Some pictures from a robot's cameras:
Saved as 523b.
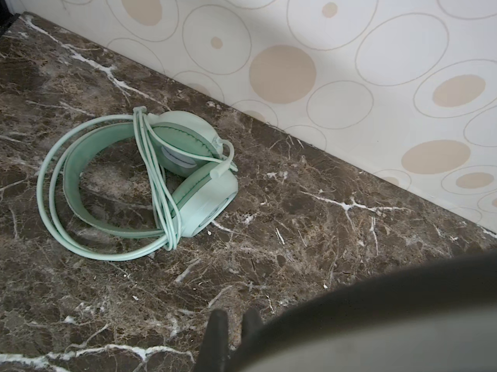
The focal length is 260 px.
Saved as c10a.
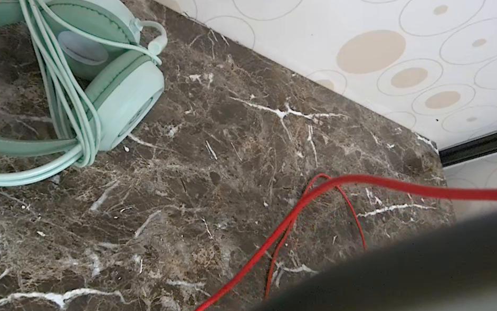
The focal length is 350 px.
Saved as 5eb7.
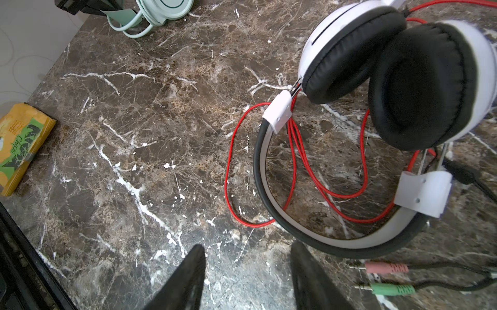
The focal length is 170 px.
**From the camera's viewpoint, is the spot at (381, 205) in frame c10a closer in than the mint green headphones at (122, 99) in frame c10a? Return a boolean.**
False

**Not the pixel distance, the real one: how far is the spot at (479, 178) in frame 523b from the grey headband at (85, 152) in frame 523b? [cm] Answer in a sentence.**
The grey headband at (85, 152) in frame 523b lies at a distance from the spot at (479, 178) in frame 523b of about 69.2 cm.

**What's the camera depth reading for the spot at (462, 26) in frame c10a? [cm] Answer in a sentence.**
The camera sees the spot at (462, 26) in frame c10a at a depth of 58.2 cm.

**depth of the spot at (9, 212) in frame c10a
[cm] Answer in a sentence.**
The estimated depth of the spot at (9, 212) in frame c10a from the camera is 29.2 cm.

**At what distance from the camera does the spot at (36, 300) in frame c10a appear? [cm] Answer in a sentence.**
The camera sees the spot at (36, 300) in frame c10a at a depth of 29.0 cm.

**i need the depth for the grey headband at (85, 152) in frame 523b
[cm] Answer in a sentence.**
Looking through the camera, the grey headband at (85, 152) in frame 523b is about 30.5 cm away.

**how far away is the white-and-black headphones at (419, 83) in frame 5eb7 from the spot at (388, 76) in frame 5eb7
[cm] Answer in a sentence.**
Taking depth into account, the spot at (388, 76) in frame 5eb7 and the white-and-black headphones at (419, 83) in frame 5eb7 are 4.2 cm apart.

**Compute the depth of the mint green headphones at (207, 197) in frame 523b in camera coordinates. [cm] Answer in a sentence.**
The depth at the mint green headphones at (207, 197) in frame 523b is 29.1 cm.

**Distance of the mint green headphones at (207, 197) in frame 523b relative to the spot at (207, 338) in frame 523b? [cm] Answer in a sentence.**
A straight line from the spot at (207, 338) in frame 523b to the mint green headphones at (207, 197) in frame 523b would be 21.6 cm long.

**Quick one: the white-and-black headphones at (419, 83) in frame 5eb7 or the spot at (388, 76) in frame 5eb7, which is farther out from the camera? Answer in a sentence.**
When the spot at (388, 76) in frame 5eb7 and the white-and-black headphones at (419, 83) in frame 5eb7 are compared by camera distance, the farther is the spot at (388, 76) in frame 5eb7.

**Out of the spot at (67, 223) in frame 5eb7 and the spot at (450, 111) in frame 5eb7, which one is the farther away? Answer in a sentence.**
Ranking the spot at (67, 223) in frame 5eb7 and the spot at (450, 111) in frame 5eb7 by depth, the farther comes out as the spot at (67, 223) in frame 5eb7.

